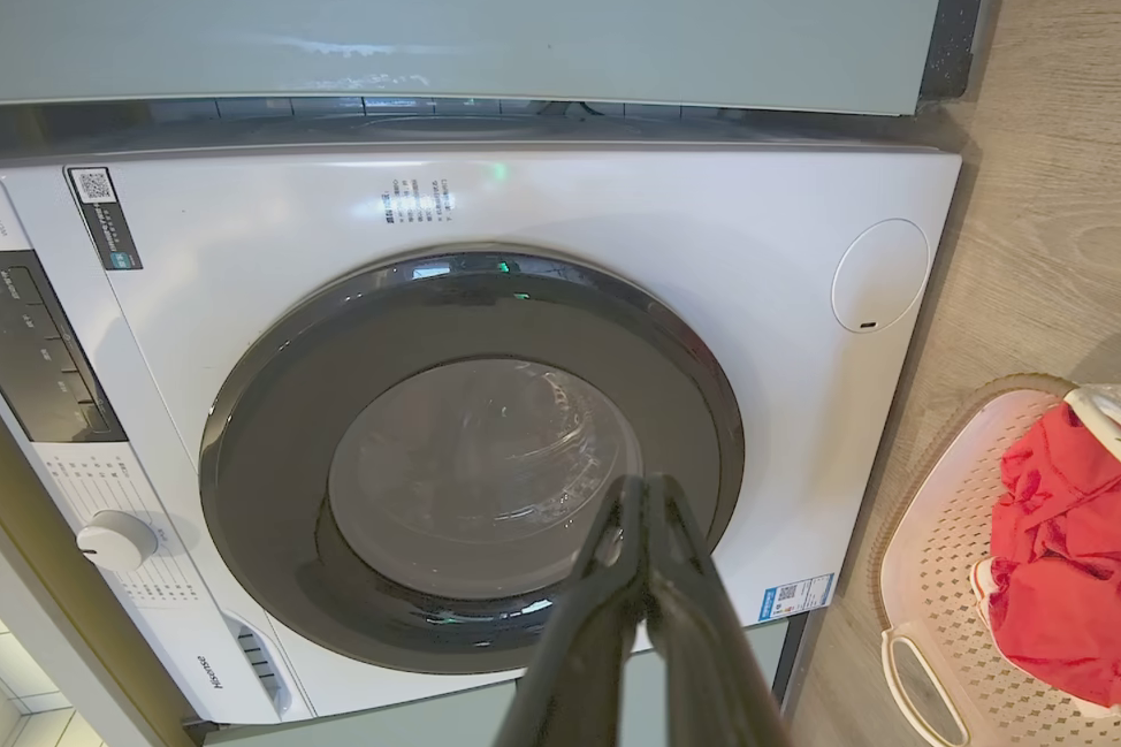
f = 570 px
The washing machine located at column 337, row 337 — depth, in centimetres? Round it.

The camera is 41 centimetres from the washing machine located at column 337, row 337.

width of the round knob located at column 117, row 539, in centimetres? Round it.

My estimate is 5 centimetres.

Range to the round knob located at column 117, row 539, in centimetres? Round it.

Close to 46 centimetres.

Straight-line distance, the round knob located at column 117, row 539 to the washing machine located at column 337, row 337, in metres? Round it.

Around 0.28 metres.

